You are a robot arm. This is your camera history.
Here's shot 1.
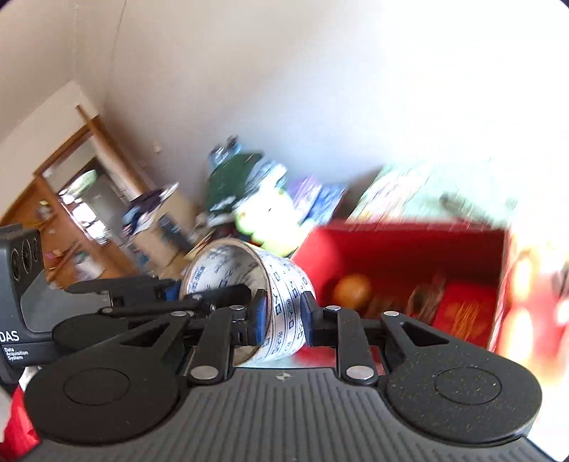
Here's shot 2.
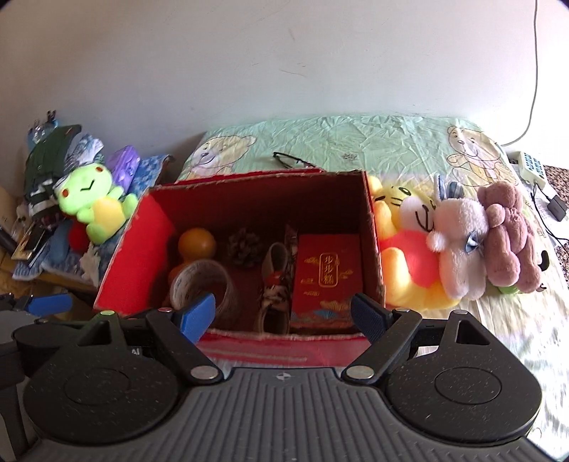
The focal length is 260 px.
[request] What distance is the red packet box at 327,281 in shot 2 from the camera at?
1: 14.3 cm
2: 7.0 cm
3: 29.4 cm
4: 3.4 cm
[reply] 3
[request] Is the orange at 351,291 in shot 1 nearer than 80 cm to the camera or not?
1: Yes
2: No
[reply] 1
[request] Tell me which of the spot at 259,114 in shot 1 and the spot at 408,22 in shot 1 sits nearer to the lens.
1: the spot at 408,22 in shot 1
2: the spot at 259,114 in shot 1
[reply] 1
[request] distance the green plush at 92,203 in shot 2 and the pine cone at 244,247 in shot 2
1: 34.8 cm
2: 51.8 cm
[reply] 1
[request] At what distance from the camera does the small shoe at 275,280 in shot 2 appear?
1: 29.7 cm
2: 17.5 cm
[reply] 1
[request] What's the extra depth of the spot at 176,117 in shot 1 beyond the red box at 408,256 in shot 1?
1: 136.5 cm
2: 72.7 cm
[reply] 2
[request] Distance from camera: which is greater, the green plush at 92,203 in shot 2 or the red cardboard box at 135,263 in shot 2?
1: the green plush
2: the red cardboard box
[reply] 1
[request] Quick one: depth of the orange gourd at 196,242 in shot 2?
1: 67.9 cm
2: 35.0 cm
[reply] 2
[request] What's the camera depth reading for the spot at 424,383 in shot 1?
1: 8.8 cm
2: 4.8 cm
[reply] 2
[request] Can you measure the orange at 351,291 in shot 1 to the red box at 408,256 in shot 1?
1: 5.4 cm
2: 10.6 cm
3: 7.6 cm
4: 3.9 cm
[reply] 2
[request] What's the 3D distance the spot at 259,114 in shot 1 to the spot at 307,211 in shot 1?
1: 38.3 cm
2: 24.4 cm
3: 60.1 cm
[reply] 1
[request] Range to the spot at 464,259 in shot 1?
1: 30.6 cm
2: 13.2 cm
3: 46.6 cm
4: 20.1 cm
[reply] 1
